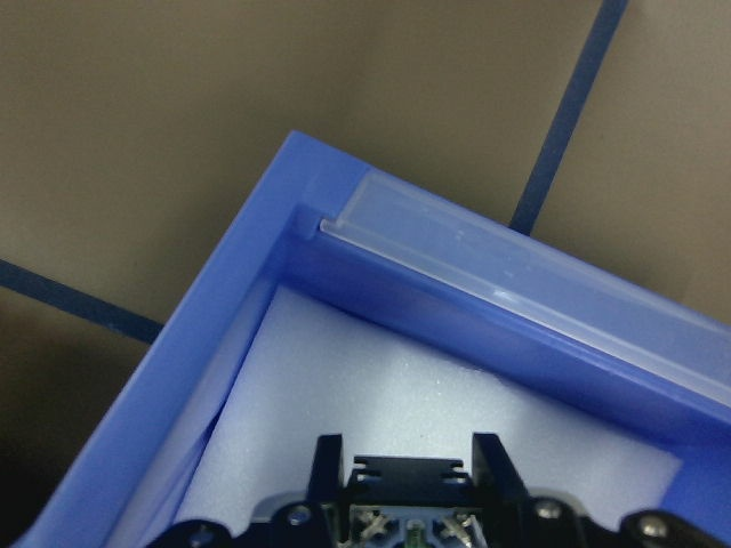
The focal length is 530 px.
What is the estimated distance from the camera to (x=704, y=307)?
9.42 inches

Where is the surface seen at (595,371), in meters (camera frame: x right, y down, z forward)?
(0.077, 0.033, 0.180)

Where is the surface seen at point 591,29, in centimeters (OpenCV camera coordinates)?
(9.6, -10.5, 22.8)

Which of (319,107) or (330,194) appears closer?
(330,194)

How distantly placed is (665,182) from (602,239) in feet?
0.125

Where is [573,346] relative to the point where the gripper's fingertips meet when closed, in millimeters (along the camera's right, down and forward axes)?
(55, -34, 13)

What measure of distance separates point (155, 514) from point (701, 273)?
24.0 centimetres

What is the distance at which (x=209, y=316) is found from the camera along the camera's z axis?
5.08 inches

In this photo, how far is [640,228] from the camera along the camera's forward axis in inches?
9.24

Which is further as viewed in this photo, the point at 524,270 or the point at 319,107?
the point at 319,107

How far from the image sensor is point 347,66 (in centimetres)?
22.0

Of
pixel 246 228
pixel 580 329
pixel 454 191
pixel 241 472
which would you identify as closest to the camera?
pixel 246 228

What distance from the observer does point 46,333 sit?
216 mm

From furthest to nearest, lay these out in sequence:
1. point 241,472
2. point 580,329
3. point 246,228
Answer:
point 241,472 > point 580,329 > point 246,228

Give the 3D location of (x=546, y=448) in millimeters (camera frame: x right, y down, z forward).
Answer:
(71, 69, 211)

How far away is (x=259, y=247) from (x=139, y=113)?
112 mm

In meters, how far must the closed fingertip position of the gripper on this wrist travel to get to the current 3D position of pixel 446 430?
0.053

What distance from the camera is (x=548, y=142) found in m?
0.229

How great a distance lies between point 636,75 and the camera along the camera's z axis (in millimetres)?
231

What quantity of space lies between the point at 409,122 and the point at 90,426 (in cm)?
18.3

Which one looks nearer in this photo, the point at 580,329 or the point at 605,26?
the point at 580,329

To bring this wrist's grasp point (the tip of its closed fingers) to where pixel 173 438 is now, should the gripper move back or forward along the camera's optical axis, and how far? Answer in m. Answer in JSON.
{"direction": "back", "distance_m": 0.033}

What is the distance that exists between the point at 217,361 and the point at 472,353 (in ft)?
0.340

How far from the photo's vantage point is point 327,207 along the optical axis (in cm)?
15.8

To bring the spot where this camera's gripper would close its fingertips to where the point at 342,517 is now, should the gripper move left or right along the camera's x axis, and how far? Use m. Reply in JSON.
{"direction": "left", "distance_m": 0.018}

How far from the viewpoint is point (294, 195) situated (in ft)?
0.509

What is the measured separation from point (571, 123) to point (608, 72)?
0.028m
